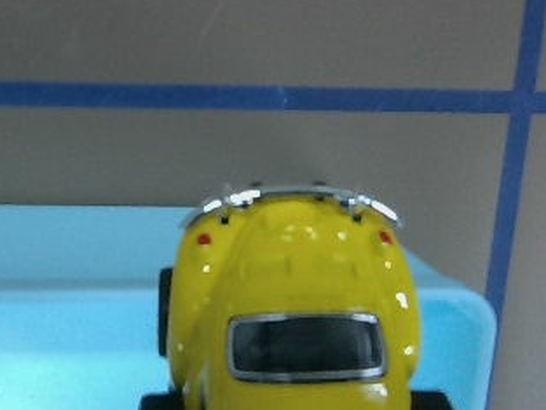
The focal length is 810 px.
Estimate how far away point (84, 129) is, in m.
0.32
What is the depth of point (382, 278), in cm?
14.5
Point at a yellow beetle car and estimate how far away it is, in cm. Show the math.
Location: (288, 302)
Opposite edges: (171, 375), (412, 375)
Apparent span = 412 - 171 = 241 px
Physical span ≈ 4.3 cm
Distance from the camera = focal length · physical span / apparent span = 810 · 4.3 / 241 = 14.5 cm
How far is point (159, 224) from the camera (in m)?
0.31
